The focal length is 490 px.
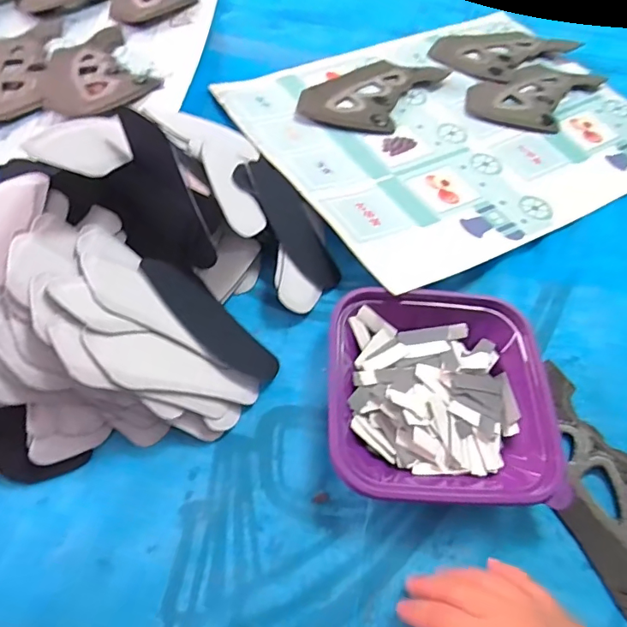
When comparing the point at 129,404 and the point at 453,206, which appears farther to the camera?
the point at 453,206

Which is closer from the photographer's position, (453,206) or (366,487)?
(366,487)

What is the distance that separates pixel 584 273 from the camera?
0.520m

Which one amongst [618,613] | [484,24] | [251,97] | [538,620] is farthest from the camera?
[484,24]

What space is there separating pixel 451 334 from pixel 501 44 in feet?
1.850

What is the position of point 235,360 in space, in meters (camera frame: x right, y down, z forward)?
(-0.067, 0.040, 0.417)

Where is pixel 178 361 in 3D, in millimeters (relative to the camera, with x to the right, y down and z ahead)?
(-107, 38, 385)

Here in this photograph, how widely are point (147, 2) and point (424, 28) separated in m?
0.428

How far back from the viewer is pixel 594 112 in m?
0.680

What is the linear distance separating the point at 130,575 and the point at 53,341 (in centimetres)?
17.3

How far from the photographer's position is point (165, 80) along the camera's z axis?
605 millimetres

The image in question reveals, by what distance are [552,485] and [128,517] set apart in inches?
12.48

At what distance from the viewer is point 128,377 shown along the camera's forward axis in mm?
358

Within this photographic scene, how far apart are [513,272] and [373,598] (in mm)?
340

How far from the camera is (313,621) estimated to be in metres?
0.339

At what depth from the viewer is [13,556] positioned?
34.2 cm

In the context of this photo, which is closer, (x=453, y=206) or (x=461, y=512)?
(x=461, y=512)

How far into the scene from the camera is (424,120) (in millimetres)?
639

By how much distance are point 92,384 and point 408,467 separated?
247 mm

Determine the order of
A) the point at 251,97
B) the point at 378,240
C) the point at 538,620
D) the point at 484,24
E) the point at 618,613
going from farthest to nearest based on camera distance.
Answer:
the point at 484,24 → the point at 251,97 → the point at 378,240 → the point at 618,613 → the point at 538,620

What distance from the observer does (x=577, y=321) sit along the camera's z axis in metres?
0.491

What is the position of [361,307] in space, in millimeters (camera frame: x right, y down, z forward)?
(43, -5, 442)

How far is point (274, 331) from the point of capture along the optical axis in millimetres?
454
